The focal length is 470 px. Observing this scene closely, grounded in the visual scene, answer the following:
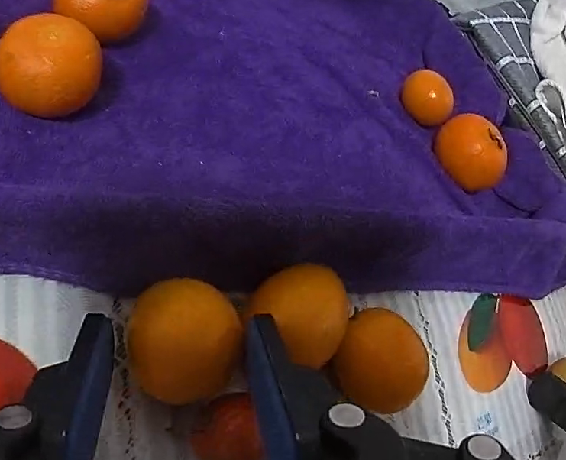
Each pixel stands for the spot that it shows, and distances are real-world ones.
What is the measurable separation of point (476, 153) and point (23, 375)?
222mm

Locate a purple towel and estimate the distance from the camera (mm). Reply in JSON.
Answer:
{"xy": [186, 137], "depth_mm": 176}

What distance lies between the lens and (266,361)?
0.101m

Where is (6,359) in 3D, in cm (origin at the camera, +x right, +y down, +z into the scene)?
(-7.4, 3.7, 11.0)

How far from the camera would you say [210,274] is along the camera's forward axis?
0.138 m

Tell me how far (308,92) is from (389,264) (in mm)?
102

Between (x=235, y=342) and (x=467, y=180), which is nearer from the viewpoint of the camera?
(x=235, y=342)

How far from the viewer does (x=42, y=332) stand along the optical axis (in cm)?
12.0

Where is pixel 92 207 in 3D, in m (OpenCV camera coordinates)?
(-0.046, -0.005, 0.108)

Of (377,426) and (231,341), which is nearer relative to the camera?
(377,426)

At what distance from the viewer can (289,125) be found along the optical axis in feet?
0.682

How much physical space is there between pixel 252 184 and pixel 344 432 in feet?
0.384

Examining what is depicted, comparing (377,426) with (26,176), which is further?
(26,176)

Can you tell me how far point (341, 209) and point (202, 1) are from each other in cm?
15.8

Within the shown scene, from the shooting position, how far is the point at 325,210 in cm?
14.3

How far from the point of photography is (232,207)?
5.00 inches

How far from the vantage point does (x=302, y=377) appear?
0.095 meters

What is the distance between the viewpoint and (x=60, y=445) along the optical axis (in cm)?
6.8
